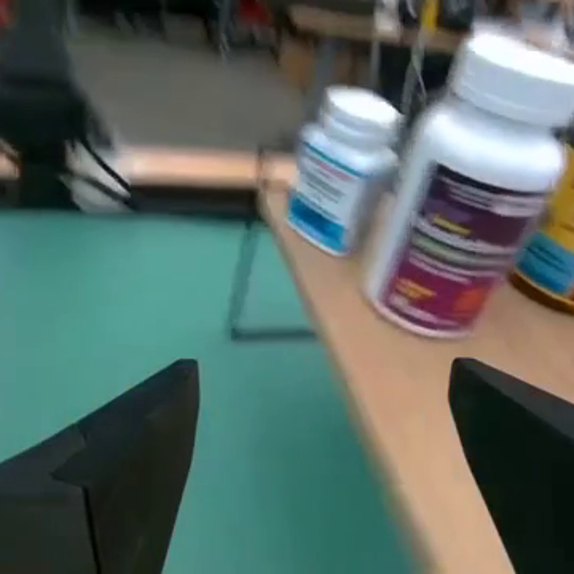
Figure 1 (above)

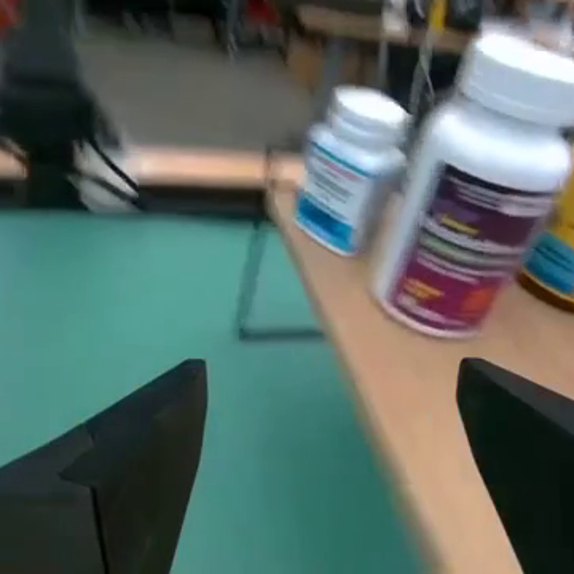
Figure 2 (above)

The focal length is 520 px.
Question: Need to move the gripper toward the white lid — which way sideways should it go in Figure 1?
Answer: Right.

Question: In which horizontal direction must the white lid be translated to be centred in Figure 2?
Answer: Left.

